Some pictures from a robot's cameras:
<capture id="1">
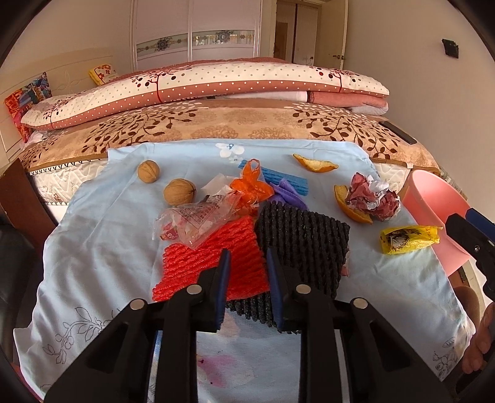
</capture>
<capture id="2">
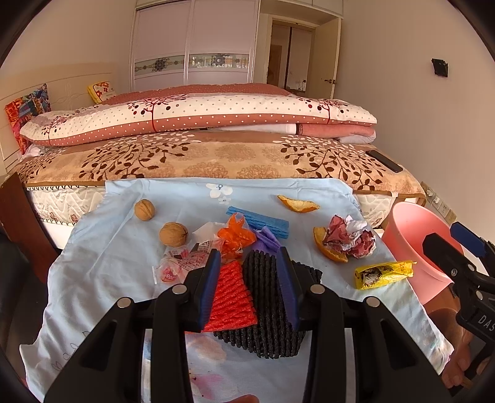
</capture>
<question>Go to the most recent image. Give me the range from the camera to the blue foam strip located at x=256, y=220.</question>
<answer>The blue foam strip located at x=256, y=220 sits about 23.8 centimeters away.</answer>
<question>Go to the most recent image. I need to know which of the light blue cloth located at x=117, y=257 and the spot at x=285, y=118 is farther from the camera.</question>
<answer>That would be the spot at x=285, y=118.</answer>
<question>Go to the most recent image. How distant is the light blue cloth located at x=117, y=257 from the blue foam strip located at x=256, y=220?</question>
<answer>The distance is about 19.1 centimeters.</answer>
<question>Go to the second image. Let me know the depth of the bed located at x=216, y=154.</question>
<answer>That's 45.2 centimeters.</answer>
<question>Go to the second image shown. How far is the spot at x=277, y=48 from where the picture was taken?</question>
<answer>That's 237.5 centimeters.</answer>
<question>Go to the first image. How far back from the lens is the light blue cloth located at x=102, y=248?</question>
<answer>About 15.7 centimeters from the camera.</answer>
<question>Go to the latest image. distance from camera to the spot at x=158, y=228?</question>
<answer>The depth is 25.2 centimeters.</answer>
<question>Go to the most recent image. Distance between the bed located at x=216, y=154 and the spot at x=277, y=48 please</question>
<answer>Roughly 319.8 centimeters.</answer>
